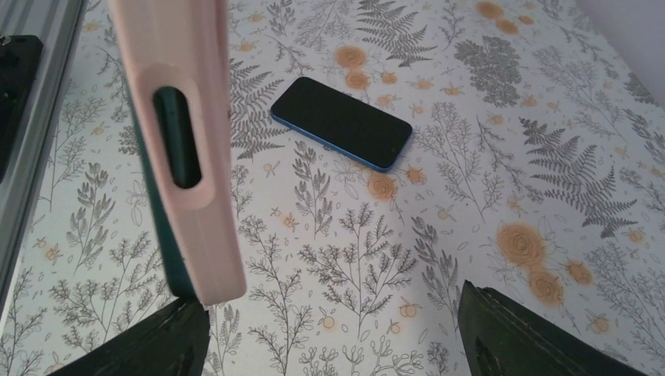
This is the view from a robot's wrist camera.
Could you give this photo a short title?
Smartphone on a botanical-print surface
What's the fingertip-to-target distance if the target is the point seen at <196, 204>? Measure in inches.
~2 inches
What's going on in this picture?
A dark smartphone lies on a pale surface printed with ferns and leaves, while a blurry pink and dark green object looms close to the camera between black gripper parts.
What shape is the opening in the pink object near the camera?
An elongated slot with rounded ends
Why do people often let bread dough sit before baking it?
So that it can rise
